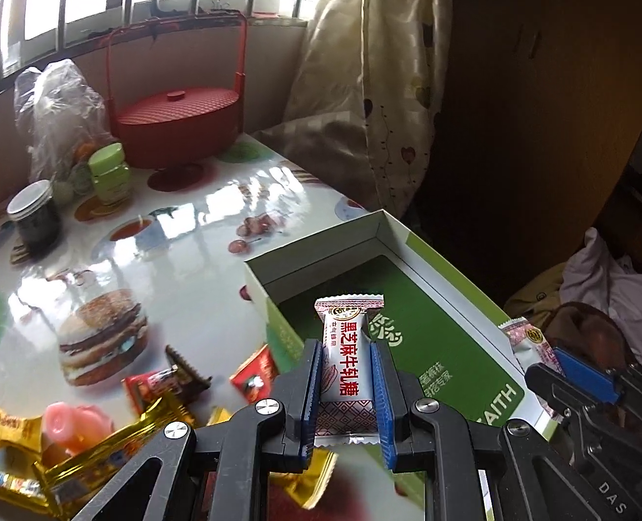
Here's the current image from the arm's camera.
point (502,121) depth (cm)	66.3
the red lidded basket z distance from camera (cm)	34.1
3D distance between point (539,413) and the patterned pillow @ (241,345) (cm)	not visible
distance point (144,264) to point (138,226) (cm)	6.5
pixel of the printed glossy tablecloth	(188,257)
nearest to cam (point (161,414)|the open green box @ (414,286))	point (161,414)
